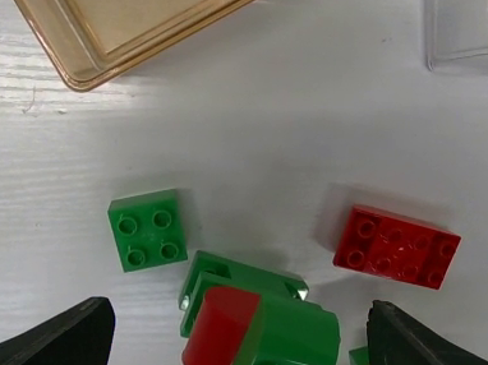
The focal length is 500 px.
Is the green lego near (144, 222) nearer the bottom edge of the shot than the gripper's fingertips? No.
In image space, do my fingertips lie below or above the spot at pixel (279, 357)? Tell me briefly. In the photo, the fingertips are above the spot at pixel (279, 357).
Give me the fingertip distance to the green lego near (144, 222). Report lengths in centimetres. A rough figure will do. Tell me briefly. About 10 cm.
